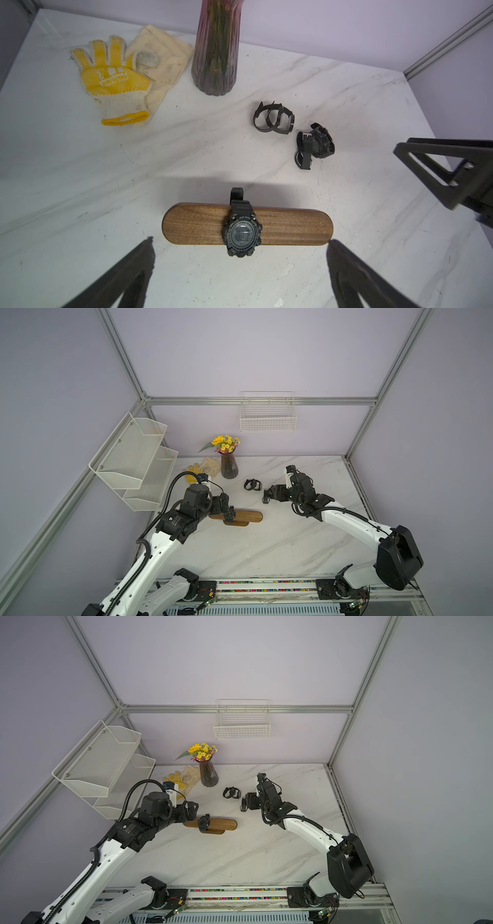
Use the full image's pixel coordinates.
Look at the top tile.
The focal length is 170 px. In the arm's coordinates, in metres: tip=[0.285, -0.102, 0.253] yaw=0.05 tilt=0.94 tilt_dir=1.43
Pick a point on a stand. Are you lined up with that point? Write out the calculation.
Stand: at (293, 226)
Where the gripper would land, going straight down: (213, 244)
Offset right in the image ≈ 0.116 m
Offset up in the image ≈ 0.022 m
Image right, in the arm's axes = (cos(yaw), sin(yaw)) = (cos(0.05), sin(0.05)) = (0.999, 0.050)
Image up, in the arm's axes = (-sin(yaw), cos(yaw)) = (-0.050, 0.999)
Move = offset right × image right + offset up × image up = 0.116 × (0.999, 0.050) + 0.022 × (-0.050, 0.999) = (0.115, 0.028) m
Goal = tip + move = (0.285, -0.102) + (0.115, 0.028) = (0.400, -0.074) m
Length of the move = √(0.115² + 0.028²) = 0.118 m
Lined up (within 0.02 m)? 0.118 ≥ 0.02, so no
